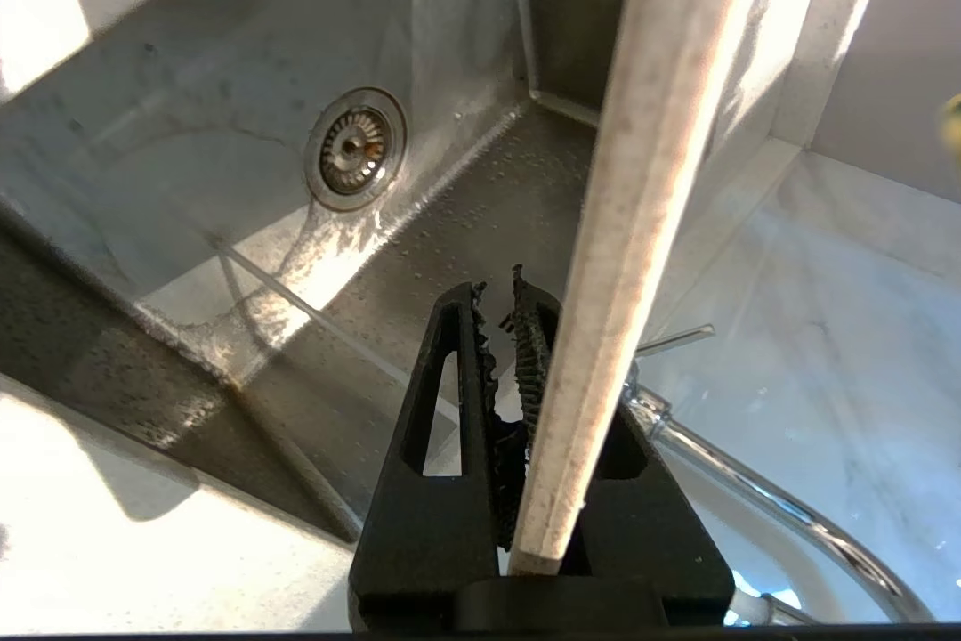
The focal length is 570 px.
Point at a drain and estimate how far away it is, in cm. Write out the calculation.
Pixel: (354, 154)
Endpoints: (336, 209), (375, 89)
Apparent span = sqrt((375 - 336)**2 + (209 - 89)**2) = 126 px
Physical span ~ 11.6 cm
Depth = focal length * physical span / apparent span = 570 * 11.6 / 126 = 52.5 cm
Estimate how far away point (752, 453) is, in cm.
53.6
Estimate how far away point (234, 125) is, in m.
0.440
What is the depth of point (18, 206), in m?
0.362
